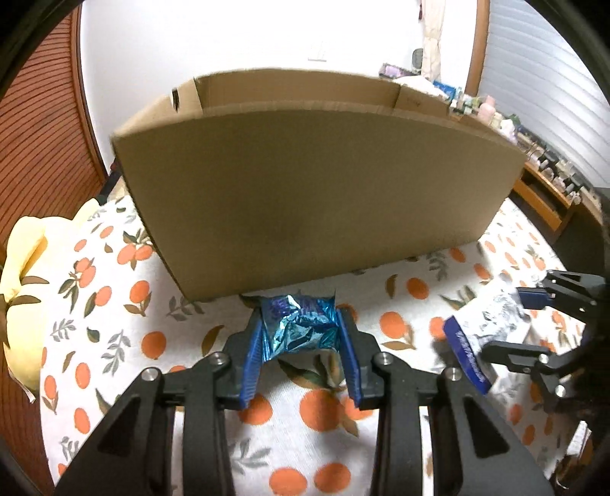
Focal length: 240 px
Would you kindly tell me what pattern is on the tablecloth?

Orange fruits and leaves

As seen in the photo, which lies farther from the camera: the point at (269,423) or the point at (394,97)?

The point at (394,97) is the farther one.

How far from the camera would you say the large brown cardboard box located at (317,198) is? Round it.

The depth is 12 centimeters.

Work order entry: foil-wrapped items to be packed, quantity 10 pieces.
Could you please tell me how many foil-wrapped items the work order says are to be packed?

The work order lists 10 pieces to be packed.

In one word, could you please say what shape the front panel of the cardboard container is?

Rectangular

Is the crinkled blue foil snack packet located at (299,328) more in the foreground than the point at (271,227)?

Yes.

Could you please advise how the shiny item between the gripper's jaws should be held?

Gently, to avoid crushing it

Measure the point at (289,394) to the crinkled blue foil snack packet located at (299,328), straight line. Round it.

My estimate is 5 centimeters.

